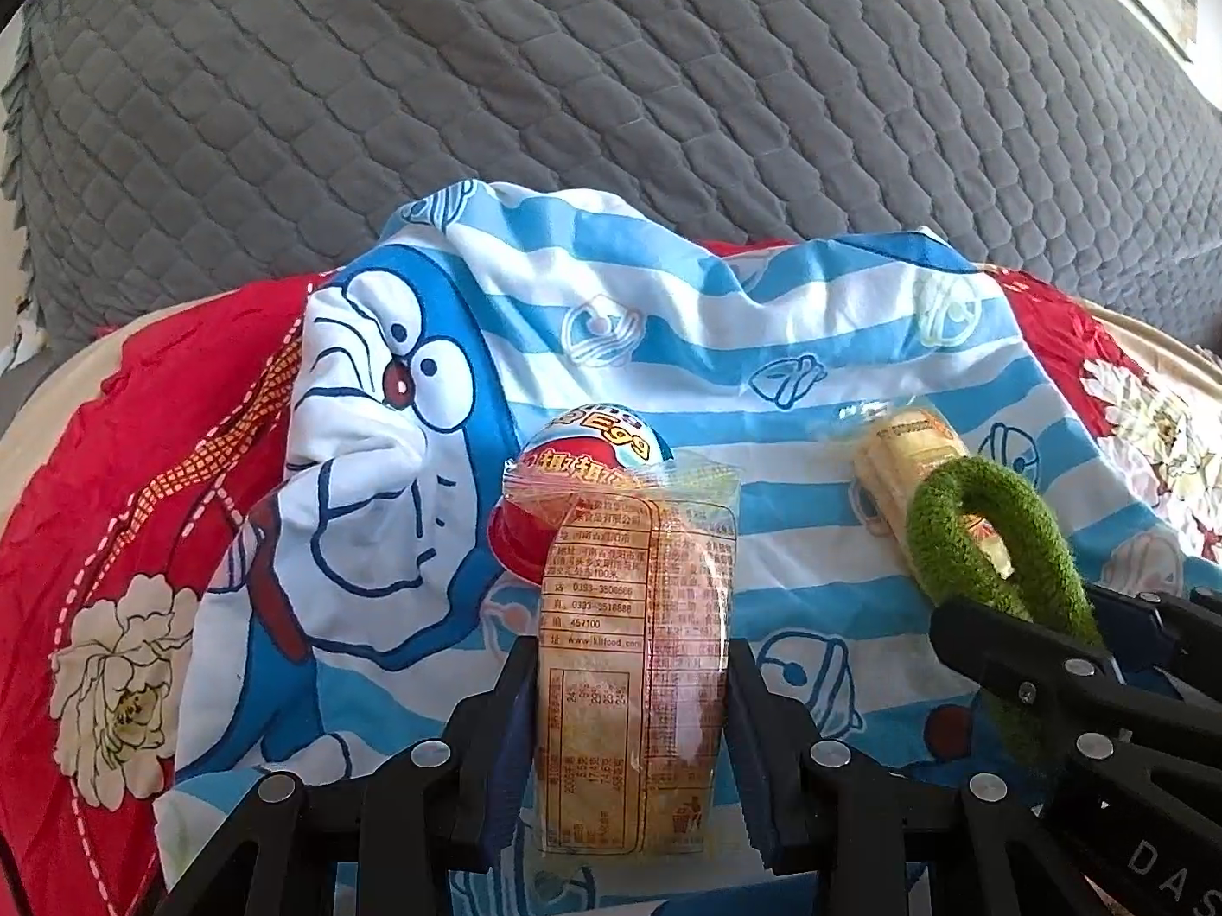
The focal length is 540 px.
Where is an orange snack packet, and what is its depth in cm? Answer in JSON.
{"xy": [633, 657], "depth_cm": 10.1}
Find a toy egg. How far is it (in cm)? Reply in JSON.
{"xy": [585, 475], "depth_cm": 13.4}
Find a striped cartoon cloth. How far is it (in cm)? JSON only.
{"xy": [732, 389], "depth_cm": 21.5}
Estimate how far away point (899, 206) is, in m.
0.414
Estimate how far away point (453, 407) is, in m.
0.189
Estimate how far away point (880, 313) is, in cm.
18.8
